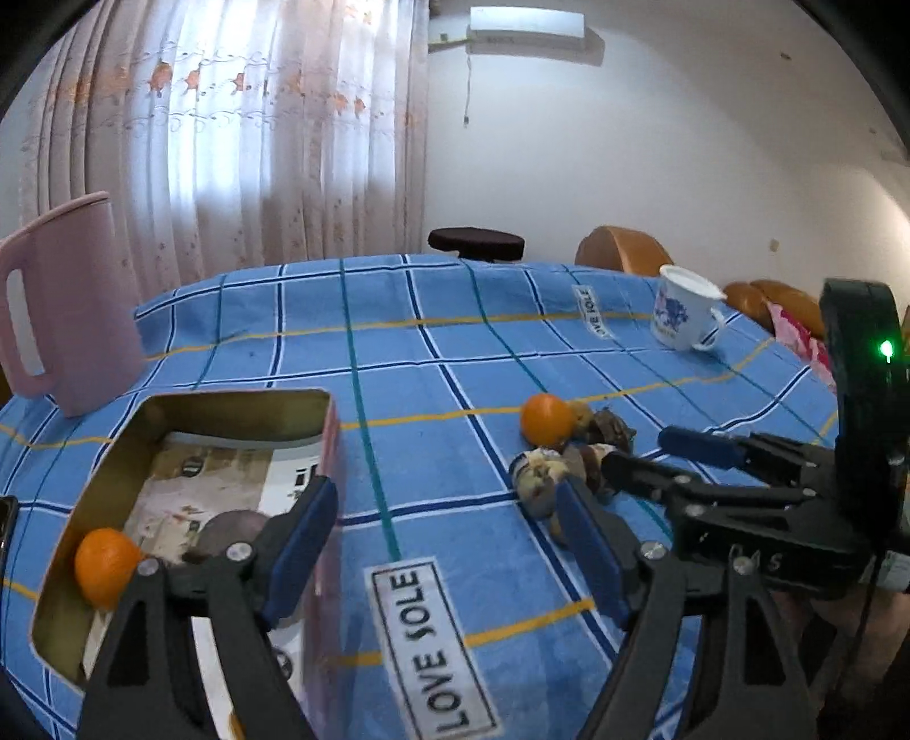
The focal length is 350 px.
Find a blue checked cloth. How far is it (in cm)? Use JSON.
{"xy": [427, 350], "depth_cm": 34.2}
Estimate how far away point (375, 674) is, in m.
0.108
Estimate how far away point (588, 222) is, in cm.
213.5
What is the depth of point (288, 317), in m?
0.359
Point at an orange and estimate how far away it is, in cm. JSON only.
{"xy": [547, 420], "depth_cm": 22.6}
